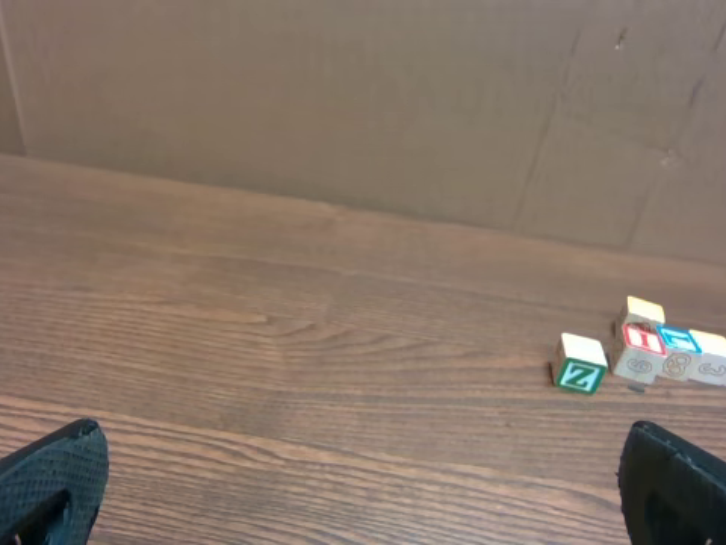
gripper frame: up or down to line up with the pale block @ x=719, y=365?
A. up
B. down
B.
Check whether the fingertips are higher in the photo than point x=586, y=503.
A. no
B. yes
B.
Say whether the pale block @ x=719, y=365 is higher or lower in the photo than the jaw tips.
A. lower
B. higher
B.
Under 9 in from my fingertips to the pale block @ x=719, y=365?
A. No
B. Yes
A.
